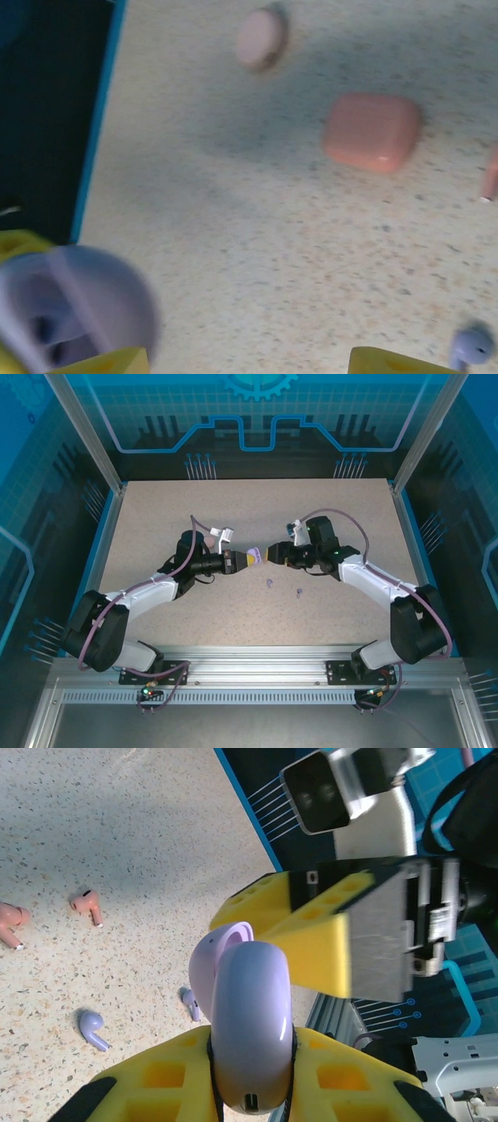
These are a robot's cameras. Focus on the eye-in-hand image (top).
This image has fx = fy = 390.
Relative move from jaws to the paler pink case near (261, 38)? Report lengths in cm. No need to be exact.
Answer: 1cm right; 7cm up; 27cm forward
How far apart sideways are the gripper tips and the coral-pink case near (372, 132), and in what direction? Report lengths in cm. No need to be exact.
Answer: 7cm right
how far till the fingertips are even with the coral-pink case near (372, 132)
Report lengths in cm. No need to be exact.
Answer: 15cm
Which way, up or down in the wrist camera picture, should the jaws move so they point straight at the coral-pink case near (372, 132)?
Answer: up
